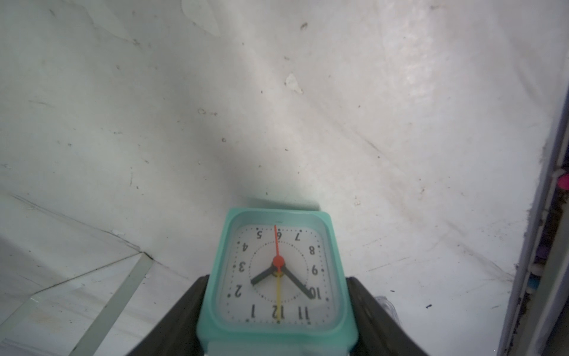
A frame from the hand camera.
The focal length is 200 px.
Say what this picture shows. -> It shows a square mint green clock between dark gripper fingers, against a worn, pale surface.
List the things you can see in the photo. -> Mint green clock, dark gripper fingers, pale scuffed surface, shelf-like edge
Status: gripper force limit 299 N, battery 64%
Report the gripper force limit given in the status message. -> The gripper force limit is 299 N.
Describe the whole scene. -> A mint green square clock sits between dark gripper fingers at the bottom of the view, and its numbers appear upside down. Behind it is a pale, scuffed surface with marks and scratches. A dark, shelf-like edge with some colourful bits runs along the right side.
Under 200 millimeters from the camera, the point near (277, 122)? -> yes
